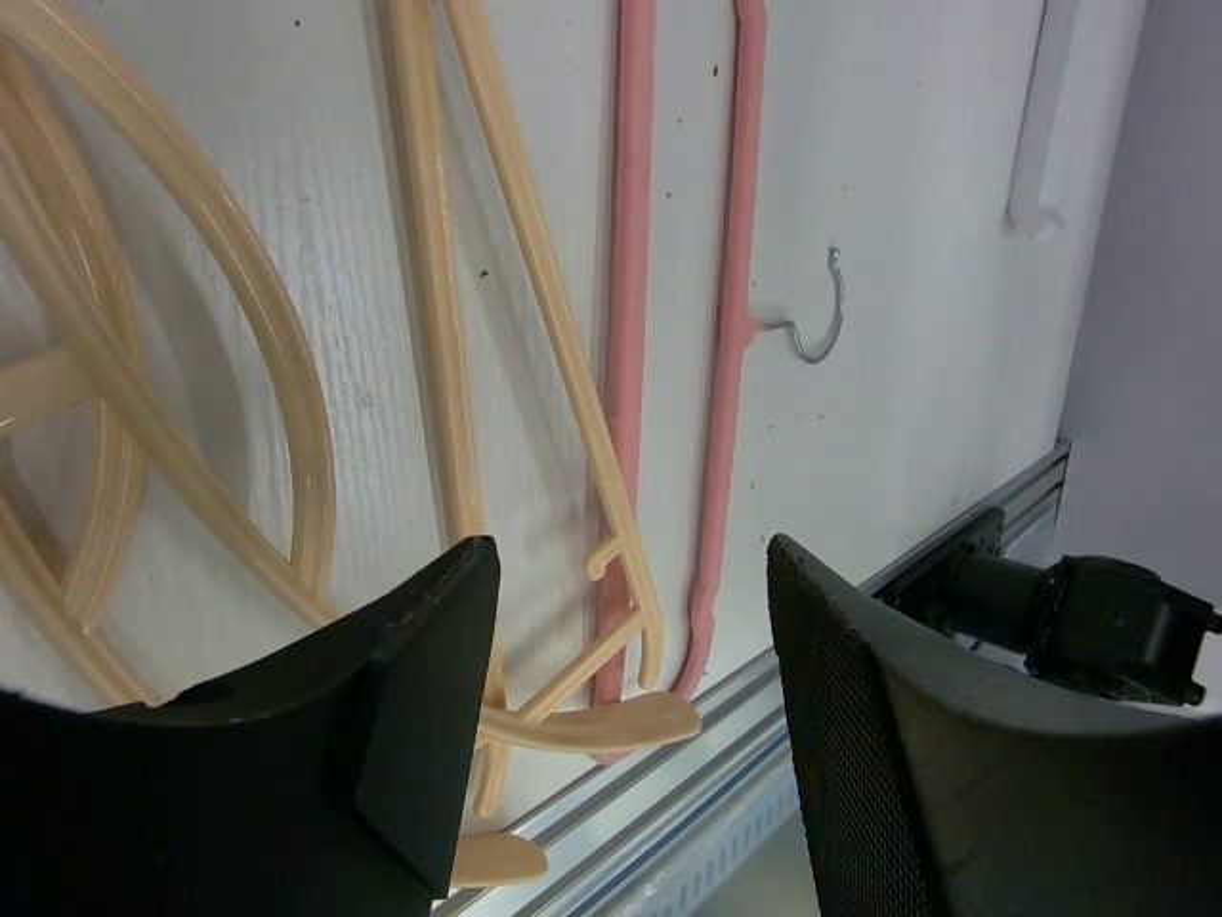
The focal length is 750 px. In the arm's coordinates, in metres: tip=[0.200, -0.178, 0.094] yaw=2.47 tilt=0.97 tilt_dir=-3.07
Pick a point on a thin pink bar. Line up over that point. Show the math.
Thin pink bar: at (634, 297)
Spot straight below the gripper: (407, 473)
Gap right in the picture ≈ 0.083 m
Gap up in the picture ≈ 0.043 m
Picture right, in the arm's axes = (cos(yaw), sin(yaw)) = (cos(2.47), sin(2.47)) = (-0.783, 0.622)
Picture up, in the arm's axes = (-sin(yaw), cos(yaw)) = (-0.622, -0.783)
Move = gap right × picture right + gap up × picture up = 0.083 × (-0.783, 0.622) + 0.043 × (-0.622, -0.783) = (-0.092, 0.018) m
Goal = tip + move = (0.200, -0.178) + (-0.092, 0.018) = (0.108, -0.160) m
Length of the move = √((-0.092)² + 0.018²) = 0.094 m
Already lined up (within 0.02 m)? 0.094 ≥ 0.02, so no
